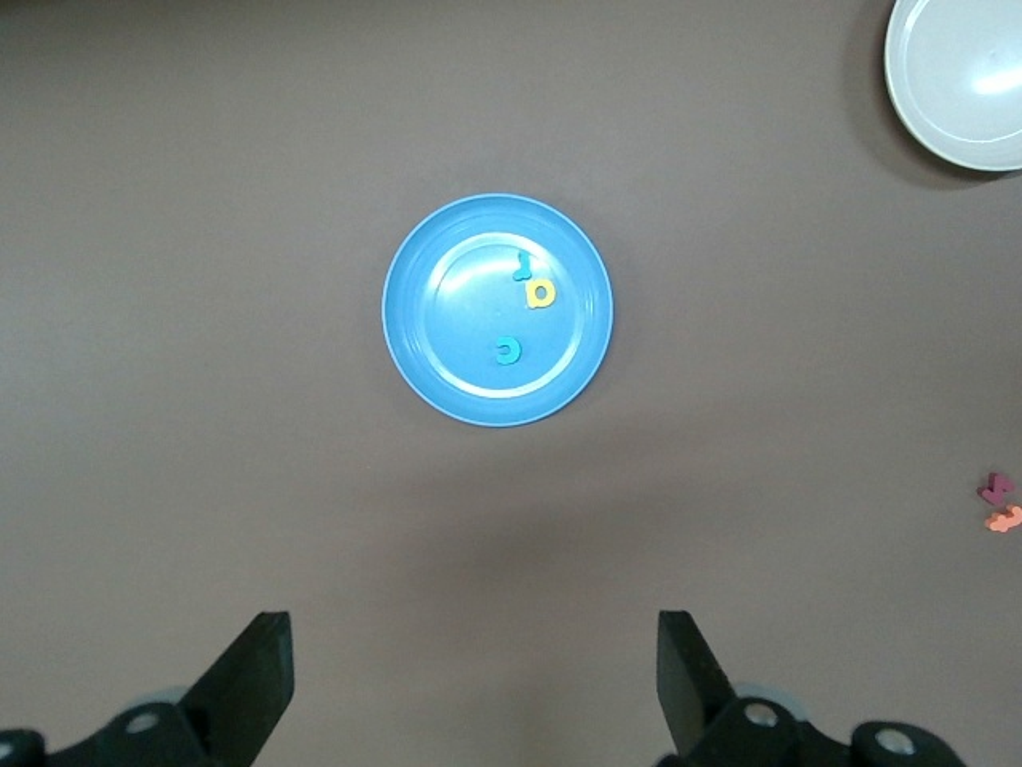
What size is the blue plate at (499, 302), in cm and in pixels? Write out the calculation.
True size ≈ 19.8 cm
Edges: (416, 229), (579, 391)
Size in pixels = sqrt((579 - 416)^2 + (391 - 229)^2) = 230 px
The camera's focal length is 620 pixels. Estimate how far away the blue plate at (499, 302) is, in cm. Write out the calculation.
Distance from the camera = focal length * true size / size in pixels = 620 * 19.8 / 230 = 53.4 cm
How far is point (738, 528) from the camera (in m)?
0.571
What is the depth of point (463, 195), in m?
0.540
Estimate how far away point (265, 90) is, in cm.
53.3
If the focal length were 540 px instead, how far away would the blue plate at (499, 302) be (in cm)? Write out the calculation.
Distance from the camera = focal length * true size / size in pixels = 540 * 19.8 / 230 = 46.5 cm
